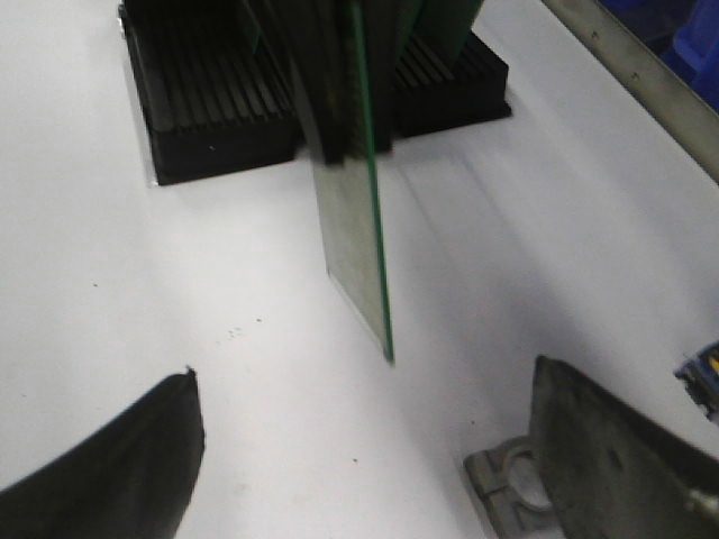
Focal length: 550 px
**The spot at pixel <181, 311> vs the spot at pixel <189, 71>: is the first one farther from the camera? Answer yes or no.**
no

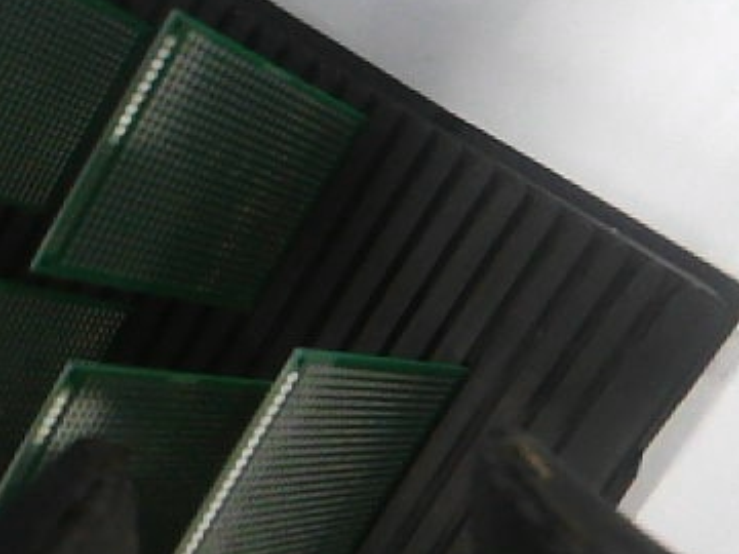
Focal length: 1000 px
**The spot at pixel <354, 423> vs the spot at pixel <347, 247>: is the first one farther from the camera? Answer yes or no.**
no

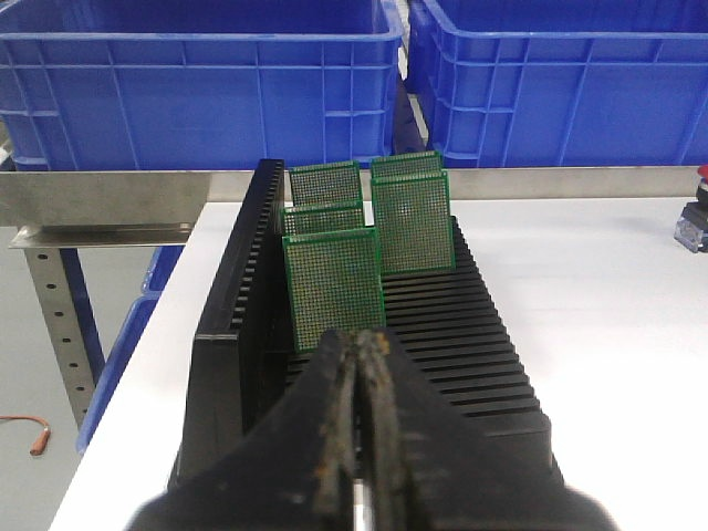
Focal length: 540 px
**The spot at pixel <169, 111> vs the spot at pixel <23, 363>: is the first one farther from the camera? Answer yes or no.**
no

